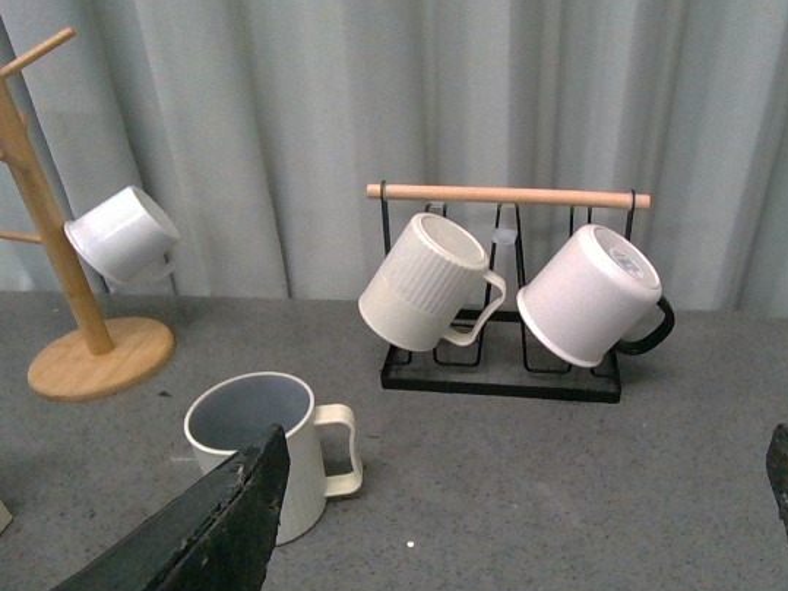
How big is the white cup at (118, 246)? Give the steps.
Real span ~ 7.9 cm
Endpoints: (90, 264), (168, 218)
Apparent span = sqrt((168 - 90)**2 + (264 - 218)**2) = 91 px
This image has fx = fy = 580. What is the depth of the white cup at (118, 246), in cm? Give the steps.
Distance = focal length * real span / apparent span = 580 * 7.9 / 91 = 50.4 cm
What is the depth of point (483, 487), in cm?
45.4
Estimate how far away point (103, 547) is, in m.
0.409
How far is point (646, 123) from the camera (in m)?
0.613
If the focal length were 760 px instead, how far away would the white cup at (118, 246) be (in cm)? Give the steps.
Distance = focal length * real span / apparent span = 760 * 7.9 / 91 = 66.0 cm
